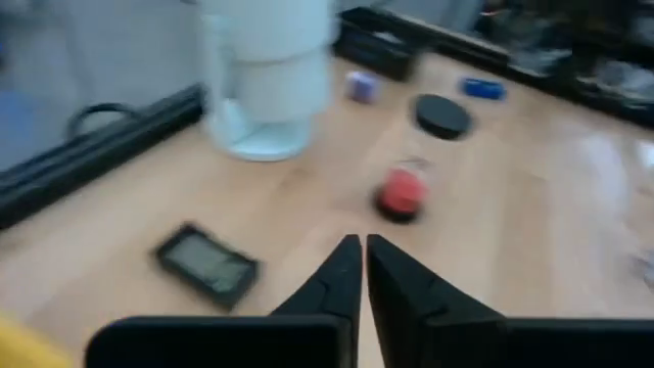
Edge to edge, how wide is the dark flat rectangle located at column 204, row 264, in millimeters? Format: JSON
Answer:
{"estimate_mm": 31}
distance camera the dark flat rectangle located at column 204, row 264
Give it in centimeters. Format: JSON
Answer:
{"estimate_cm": 20.2}
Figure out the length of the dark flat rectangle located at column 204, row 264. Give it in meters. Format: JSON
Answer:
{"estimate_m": 0.060}
